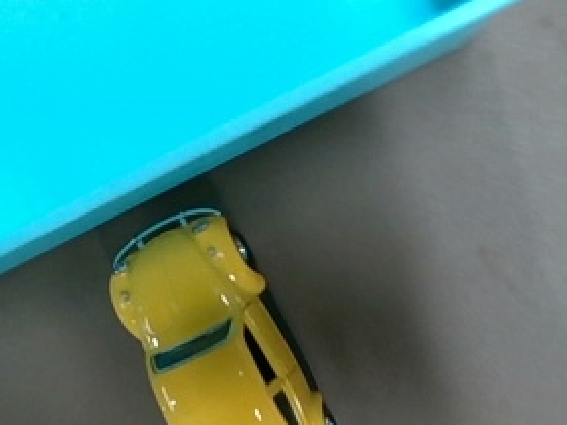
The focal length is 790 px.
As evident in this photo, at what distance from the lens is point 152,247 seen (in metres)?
0.253

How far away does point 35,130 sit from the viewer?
276 mm

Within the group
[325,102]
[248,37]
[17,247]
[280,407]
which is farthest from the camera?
[248,37]

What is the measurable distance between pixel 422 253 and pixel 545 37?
7.8 centimetres

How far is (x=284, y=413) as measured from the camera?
0.240 meters

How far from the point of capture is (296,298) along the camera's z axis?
268 mm

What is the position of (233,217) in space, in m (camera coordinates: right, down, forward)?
(-0.017, 0.002, 0.270)

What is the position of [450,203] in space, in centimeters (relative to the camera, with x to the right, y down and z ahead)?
(5.4, -0.3, 25.7)

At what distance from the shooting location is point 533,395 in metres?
0.256

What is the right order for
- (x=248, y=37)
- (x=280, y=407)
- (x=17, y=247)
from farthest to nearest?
(x=248, y=37), (x=280, y=407), (x=17, y=247)

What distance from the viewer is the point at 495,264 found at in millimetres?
256

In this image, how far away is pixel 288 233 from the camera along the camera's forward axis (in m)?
0.267

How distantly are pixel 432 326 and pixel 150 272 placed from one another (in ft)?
0.310

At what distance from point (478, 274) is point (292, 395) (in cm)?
7.3

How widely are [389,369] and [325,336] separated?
0.024 m

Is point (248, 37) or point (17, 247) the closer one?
point (17, 247)

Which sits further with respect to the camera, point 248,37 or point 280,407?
point 248,37

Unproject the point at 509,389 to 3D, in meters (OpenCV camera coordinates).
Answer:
(0.075, 0.059, 0.257)

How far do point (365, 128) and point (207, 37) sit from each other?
0.061 meters

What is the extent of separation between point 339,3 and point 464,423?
14.5cm

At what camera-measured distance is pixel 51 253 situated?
28.1cm

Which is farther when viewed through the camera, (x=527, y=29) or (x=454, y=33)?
(x=527, y=29)

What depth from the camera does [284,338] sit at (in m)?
0.260
